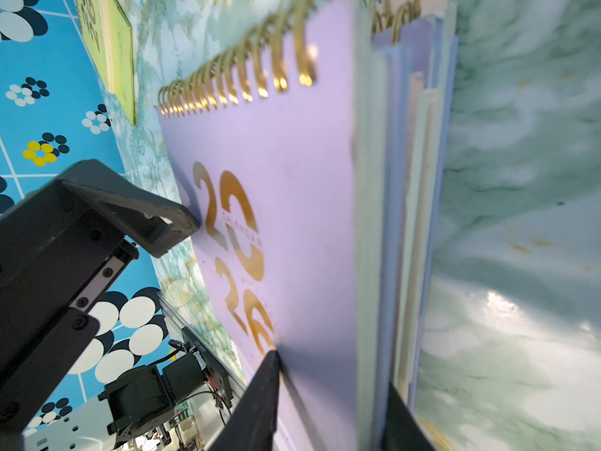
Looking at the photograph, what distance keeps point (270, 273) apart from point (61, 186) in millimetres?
143

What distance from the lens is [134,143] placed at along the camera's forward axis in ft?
1.478

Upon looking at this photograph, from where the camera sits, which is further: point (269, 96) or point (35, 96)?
point (35, 96)

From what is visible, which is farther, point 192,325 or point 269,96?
point 192,325

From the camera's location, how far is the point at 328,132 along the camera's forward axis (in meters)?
0.044

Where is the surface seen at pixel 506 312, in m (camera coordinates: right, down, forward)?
(0.083, 0.033, 0.097)

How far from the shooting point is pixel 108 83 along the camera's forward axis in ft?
1.391

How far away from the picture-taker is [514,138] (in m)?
0.082

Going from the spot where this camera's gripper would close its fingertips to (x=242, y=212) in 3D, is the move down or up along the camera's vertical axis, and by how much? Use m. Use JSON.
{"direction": "up", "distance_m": 0.053}

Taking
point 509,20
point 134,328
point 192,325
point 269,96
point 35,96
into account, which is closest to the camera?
point 269,96

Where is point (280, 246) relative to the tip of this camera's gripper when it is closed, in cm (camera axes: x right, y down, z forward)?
(-1.1, -4.4, -2.6)

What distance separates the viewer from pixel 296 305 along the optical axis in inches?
2.85

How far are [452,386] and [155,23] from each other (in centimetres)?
37.6

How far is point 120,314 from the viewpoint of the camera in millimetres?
660

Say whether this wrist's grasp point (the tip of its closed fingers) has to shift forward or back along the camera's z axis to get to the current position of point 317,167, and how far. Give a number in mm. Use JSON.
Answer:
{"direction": "back", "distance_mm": 47}

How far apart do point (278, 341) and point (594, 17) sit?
13.2cm

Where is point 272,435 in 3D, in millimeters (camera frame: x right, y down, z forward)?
(-9, 63, 82)

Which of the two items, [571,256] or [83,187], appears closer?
[571,256]

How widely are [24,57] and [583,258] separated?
0.837 meters

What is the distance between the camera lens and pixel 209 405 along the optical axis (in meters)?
0.467

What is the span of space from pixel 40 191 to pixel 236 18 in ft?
0.495

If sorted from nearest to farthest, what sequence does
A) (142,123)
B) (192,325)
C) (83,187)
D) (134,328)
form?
(83,187) → (142,123) → (192,325) → (134,328)

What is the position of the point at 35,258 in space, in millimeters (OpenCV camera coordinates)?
(-136, 16, 138)

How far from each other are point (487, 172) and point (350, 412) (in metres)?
0.089

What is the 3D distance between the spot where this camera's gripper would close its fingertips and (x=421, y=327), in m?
0.061

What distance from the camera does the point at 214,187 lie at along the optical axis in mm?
104

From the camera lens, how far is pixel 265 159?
0.062m
